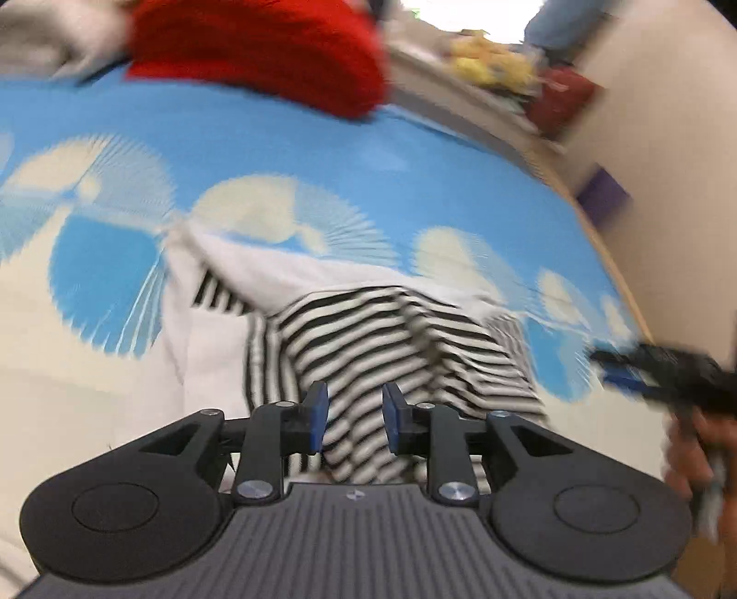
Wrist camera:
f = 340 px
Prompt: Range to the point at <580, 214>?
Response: 100.8 centimeters

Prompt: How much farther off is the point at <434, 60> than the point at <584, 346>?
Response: 40.7 centimeters

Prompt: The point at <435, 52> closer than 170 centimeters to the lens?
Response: Yes

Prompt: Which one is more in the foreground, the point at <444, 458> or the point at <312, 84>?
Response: The point at <444, 458>

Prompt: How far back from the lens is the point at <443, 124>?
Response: 89.1 centimeters

